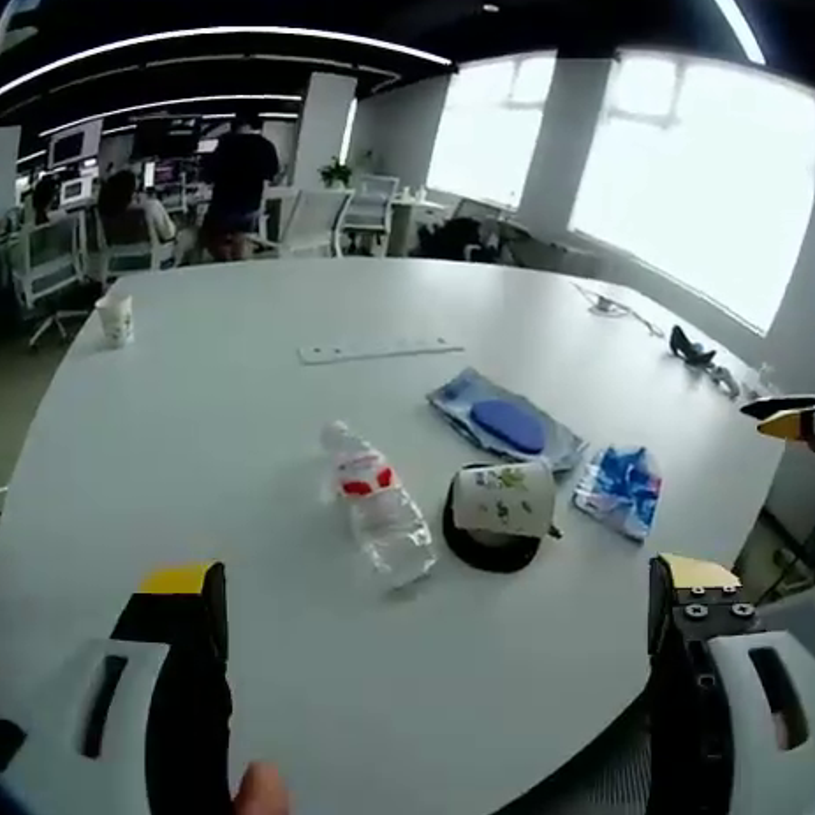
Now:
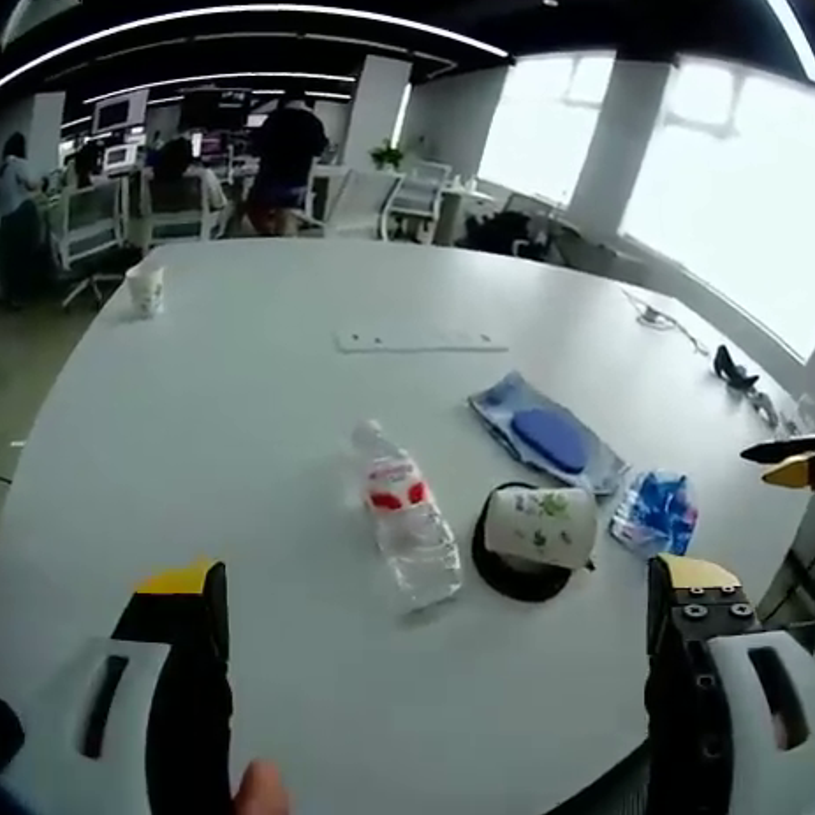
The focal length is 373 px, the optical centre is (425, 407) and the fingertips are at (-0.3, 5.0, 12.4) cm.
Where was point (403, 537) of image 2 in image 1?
[376, 521]
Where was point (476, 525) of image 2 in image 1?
[444, 506]
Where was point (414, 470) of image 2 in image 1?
[380, 459]
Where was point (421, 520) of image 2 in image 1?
[391, 503]
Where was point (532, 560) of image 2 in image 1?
[498, 532]
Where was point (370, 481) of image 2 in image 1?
[340, 472]
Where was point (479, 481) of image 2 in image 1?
[445, 469]
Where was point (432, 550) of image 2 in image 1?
[403, 530]
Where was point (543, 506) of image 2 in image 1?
[501, 479]
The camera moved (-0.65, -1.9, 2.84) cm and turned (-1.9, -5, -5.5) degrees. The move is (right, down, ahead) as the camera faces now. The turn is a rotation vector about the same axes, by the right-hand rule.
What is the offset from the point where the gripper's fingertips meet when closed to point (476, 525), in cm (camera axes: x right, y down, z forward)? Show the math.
Same point in image 1: (444, 506)
Lens distortion: small
With the camera's turn undone = (444, 506) rotated by (1.9, 5, 5.5) degrees = (468, 496)
Disparity in y = 496 − 525 = -29 px
Pixels from centre = 496 − 407 = 89 px
Depth = (focal length × move down − pixels from centre × move ahead) / disparity = (373 × (-1.9) − 89 × 2.84) / (-29) = (-708.7 − 252.76) / (-29) = -961.46 / (-29) = 33.2 cm
Right of the camera ≈ 4.7 cm
Down from the camera ≈ 10.9 cm
From the fingertips = (right, down, depth) − fingertips = (4.7, 10.9, 33.2) − (-0.3, 5.0, 12.4) = (5.0, 5.9, 20.8) cm
Between the fingers? no
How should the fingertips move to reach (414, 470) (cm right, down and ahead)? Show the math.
Same point in image 1: (380, 459)
Lens distortion: small
With the camera's turn undone = (380, 459) rotated by (1.9, 5, 5.5) degrees = (409, 443)
Disparity in y = 443 − 470 = -27 px
Pixels from centre = 443 − 407 = 36 px
Depth = (focal length × move down − pixels from centre × move ahead) / disparity = (373 × (-1.9) − 36 × 2.84) / (-27) = (-708.7 − 102.24) / (-27) = -810.94 / (-27) = 30.0 cm
Right of the camera = (x − centre x) × depth / focal length = (414 − 425) × 30.0 / 373 = -0.9 cm
Down from the camera = (y − centre y) × depth / focal length = (470 − 407) × 30.0 / 373 = 5.1 cm
From the fingertips = (right, down, depth) − fingertips = (-0.9, 5.1, 30.0) − (-0.3, 5.0, 12.4) = (-0.6, 0.1, 17.6) cm
Between the fingers? no
